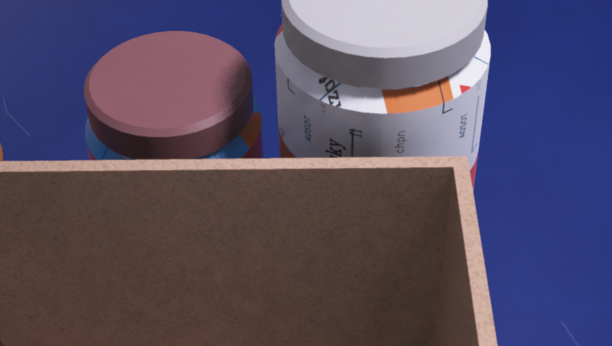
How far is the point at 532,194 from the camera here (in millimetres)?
464

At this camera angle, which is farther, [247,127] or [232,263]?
[247,127]

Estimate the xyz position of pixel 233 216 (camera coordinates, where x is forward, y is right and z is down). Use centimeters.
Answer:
(31.6, -2.1, 1.3)

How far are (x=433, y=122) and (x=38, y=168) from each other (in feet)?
0.376

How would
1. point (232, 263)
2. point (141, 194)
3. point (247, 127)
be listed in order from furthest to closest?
point (247, 127) > point (232, 263) > point (141, 194)

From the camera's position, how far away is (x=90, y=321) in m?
0.349

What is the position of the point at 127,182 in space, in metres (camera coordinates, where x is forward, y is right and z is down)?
(0.306, -0.051, 0.003)

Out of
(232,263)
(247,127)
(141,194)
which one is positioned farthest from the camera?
(247,127)

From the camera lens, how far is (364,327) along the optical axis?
1.153 ft

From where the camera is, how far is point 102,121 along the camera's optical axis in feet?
1.135

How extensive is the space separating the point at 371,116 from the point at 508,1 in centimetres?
28.4

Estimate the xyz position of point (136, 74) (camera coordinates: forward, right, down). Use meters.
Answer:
(0.360, -0.057, -0.033)

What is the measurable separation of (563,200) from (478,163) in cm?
4.1

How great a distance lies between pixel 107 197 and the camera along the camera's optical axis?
31.0cm

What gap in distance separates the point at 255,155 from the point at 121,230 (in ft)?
0.218

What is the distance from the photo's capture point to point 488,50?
0.329 meters

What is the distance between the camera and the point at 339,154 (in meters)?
0.324

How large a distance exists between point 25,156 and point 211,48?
0.154 metres

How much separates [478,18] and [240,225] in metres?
0.092

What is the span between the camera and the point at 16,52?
1.782 ft

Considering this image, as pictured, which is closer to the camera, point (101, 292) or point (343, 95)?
point (343, 95)

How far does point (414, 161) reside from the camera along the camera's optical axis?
0.304 meters
